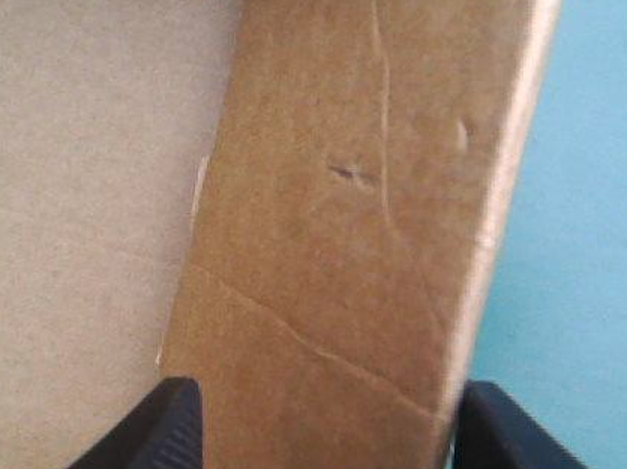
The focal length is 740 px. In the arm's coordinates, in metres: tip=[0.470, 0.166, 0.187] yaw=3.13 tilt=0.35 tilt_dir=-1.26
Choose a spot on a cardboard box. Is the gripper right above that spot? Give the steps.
Cardboard box: at (36, 62)
Going straight down, the gripper lands at: (331, 420)
Offset right in the image ~ -0.097 m
Offset up in the image ~ 0.079 m
Image right, in the arm's axes = (cos(yaw), sin(yaw)) = (cos(3.13), sin(3.13)) = (-1.000, 0.012)
Image up, in the arm's axes = (-sin(yaw), cos(yaw)) = (-0.012, -1.000)
Move = offset right * image right + offset up * image up = -0.097 * (-1.000, 0.012) + 0.079 * (-0.012, -1.000) = (0.096, -0.080) m
New position = tip + move = (0.470, 0.166) + (0.096, -0.080) = (0.566, 0.086) m
Distance to move = sqrt(0.096**2 + (-0.080)**2) = 0.125 m
Lined up (within 0.02 m)? 0.125 >= 0.02, so no
